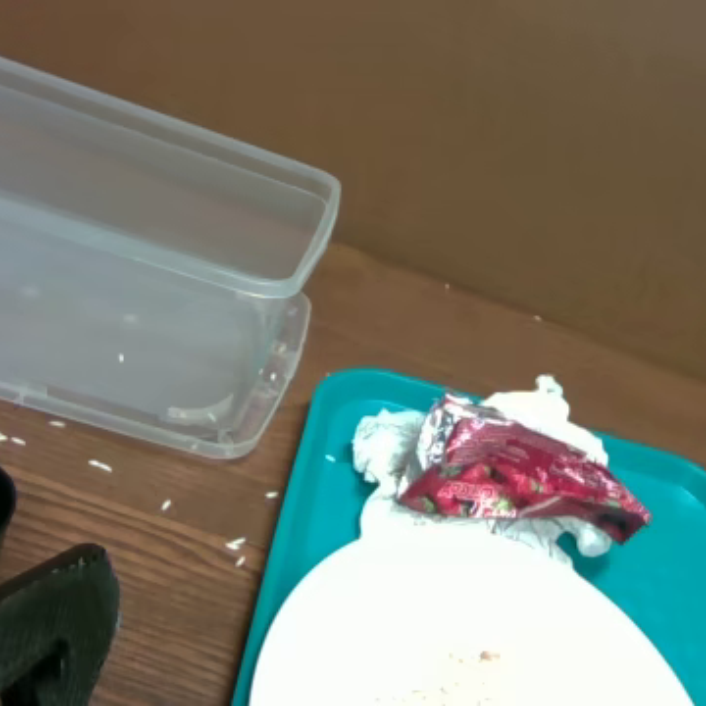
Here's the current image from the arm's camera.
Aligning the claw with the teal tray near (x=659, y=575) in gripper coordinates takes 13.5cm to the right and 20.2cm down.
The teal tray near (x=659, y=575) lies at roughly 36.5cm from the camera.
